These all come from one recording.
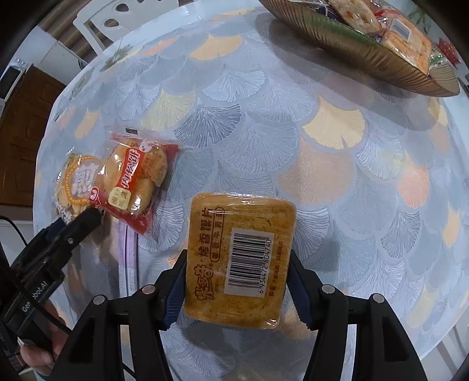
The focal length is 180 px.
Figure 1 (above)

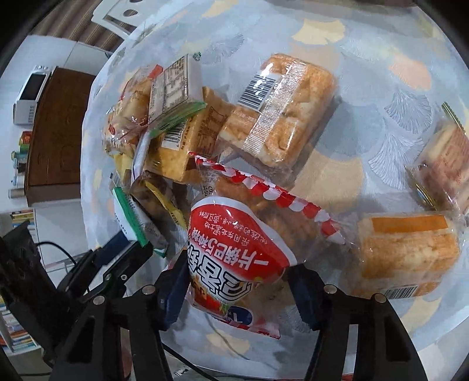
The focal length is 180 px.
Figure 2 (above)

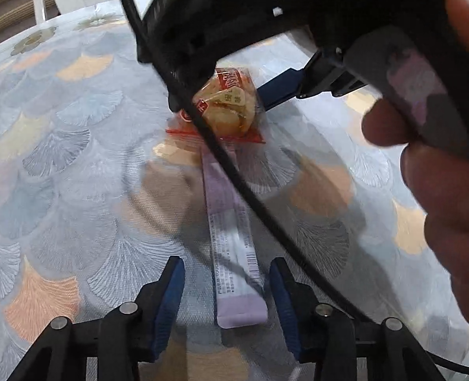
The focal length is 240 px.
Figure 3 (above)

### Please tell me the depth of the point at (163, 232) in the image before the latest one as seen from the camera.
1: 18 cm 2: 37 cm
1

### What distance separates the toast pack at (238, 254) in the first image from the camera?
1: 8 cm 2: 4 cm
1

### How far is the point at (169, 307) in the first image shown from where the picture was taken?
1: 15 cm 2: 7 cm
2

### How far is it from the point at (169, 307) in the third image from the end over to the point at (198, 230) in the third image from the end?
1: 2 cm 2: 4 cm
2

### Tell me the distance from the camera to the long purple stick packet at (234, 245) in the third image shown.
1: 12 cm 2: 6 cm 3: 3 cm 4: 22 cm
1

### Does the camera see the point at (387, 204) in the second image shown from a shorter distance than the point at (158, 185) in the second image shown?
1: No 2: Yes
2

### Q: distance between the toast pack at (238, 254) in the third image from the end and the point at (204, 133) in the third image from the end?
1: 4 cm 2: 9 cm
2

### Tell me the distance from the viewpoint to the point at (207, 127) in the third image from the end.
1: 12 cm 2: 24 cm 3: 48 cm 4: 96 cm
1

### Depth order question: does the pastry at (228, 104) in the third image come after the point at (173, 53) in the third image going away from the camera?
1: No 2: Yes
2

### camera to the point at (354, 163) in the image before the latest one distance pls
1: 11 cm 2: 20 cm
1

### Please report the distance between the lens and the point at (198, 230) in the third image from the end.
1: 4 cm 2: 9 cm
2

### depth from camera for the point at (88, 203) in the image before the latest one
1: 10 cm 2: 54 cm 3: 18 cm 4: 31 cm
4

